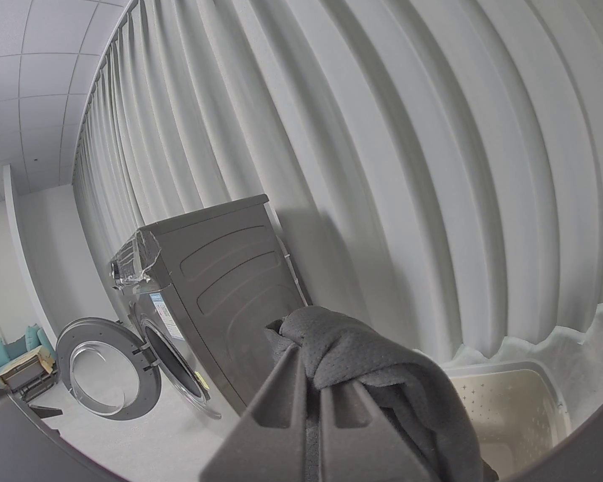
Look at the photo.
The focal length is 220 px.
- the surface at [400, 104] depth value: 554 millimeters
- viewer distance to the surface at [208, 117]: 832 millimeters
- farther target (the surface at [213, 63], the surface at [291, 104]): the surface at [213, 63]
